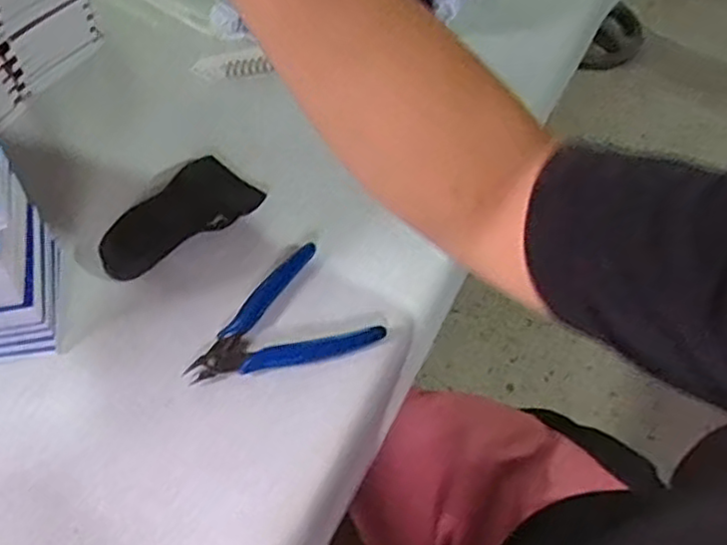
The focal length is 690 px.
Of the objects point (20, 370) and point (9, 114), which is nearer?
point (20, 370)

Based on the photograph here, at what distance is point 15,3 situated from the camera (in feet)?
1.53

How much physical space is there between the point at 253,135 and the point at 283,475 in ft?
0.86

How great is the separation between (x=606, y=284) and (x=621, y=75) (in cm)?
168.1

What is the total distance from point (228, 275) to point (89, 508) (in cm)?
16.4

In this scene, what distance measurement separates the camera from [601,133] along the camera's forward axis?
6.011ft

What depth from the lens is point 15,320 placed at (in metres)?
0.38

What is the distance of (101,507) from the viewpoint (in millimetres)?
355

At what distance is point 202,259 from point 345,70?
212 millimetres

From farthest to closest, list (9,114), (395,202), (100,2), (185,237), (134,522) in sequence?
1. (100,2)
2. (9,114)
3. (185,237)
4. (134,522)
5. (395,202)

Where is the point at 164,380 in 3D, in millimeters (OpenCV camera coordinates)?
(-119, 64, 400)

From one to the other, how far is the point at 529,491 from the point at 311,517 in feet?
0.68

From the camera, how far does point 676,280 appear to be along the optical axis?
0.864 feet

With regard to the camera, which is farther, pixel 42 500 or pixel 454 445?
pixel 454 445

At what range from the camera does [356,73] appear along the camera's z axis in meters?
0.27

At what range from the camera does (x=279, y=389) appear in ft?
1.33

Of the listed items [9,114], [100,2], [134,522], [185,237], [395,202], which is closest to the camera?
[395,202]

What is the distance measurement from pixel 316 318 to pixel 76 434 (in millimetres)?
159

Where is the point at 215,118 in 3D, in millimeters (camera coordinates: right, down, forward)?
(-115, -120, 528)

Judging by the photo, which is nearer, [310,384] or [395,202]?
[395,202]

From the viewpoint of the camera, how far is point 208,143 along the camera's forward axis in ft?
1.67

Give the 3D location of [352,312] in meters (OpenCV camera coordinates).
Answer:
(-0.008, 0.026, 0.443)

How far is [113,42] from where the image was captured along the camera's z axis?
55.6cm
